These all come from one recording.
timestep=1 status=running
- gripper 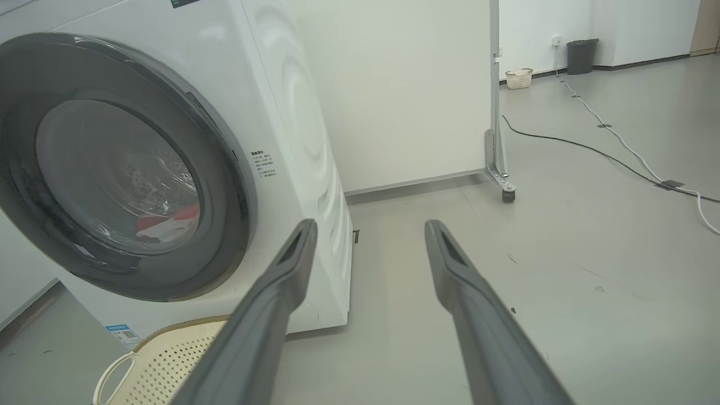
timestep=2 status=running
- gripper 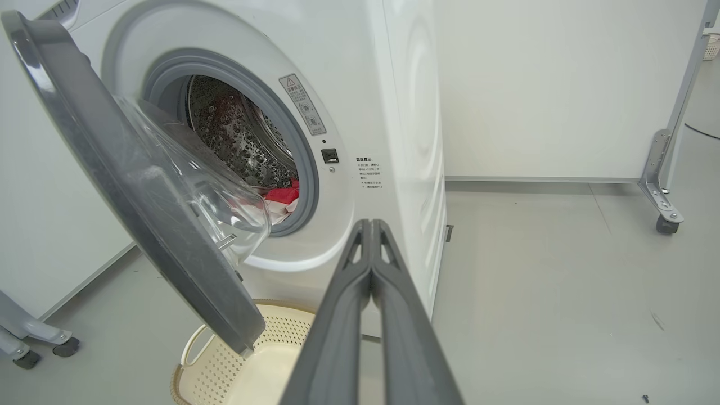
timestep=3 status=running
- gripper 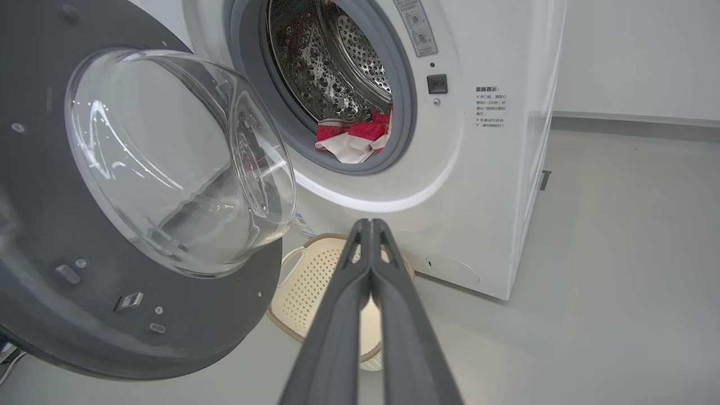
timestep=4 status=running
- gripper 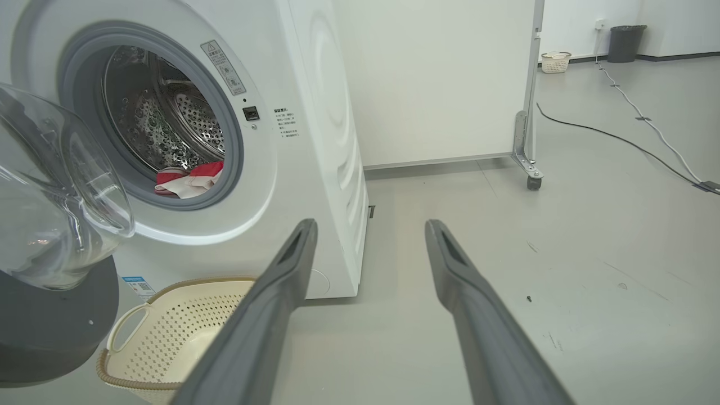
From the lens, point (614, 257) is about twenty-four inches away.
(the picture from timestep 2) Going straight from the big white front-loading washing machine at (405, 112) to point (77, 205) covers forty-seven inches.
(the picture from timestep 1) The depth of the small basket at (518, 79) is eighty-eight inches.
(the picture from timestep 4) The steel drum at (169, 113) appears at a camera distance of twenty-six inches.
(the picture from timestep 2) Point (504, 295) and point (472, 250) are seven inches apart.
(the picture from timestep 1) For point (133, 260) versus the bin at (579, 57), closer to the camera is point (133, 260).
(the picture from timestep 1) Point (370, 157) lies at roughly forty-one inches from the camera.
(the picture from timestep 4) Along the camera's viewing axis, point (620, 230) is twenty-six inches out.
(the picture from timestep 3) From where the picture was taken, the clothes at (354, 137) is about twenty inches away.
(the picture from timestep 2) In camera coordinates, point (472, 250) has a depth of thirty-one inches.
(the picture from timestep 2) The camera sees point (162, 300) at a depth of thirty-six inches.
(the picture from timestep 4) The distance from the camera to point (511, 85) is thirty-five inches.
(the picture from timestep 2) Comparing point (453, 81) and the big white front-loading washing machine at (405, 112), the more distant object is point (453, 81).
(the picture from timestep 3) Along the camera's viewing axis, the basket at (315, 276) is twenty-six inches out.
